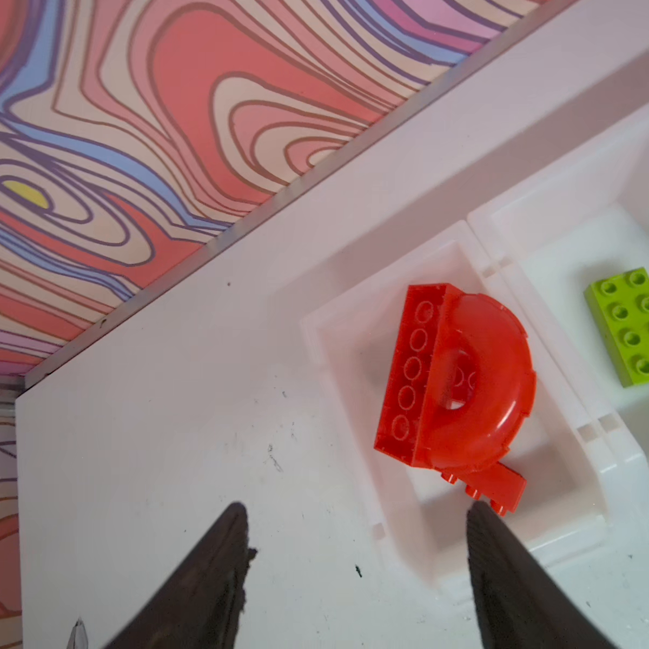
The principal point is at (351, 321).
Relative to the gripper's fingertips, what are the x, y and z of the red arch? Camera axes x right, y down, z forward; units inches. (2.5, -1.0, 3.6)
